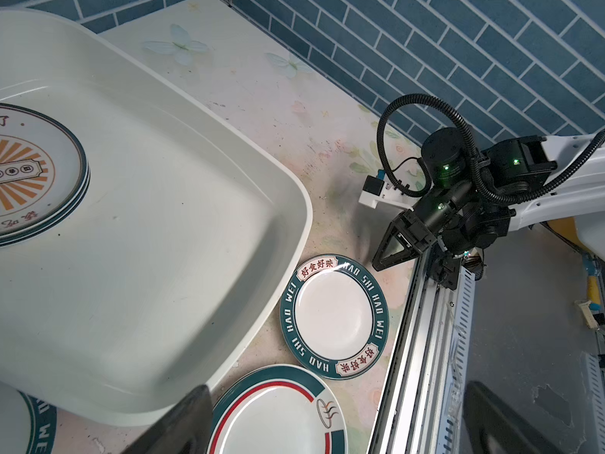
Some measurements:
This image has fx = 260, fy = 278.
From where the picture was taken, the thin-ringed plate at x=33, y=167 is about 32 centimetres away.
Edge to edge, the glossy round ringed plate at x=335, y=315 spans 18 centimetres.
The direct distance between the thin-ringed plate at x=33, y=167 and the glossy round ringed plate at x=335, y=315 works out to 43 centimetres.
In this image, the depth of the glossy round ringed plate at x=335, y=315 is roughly 41 centimetres.
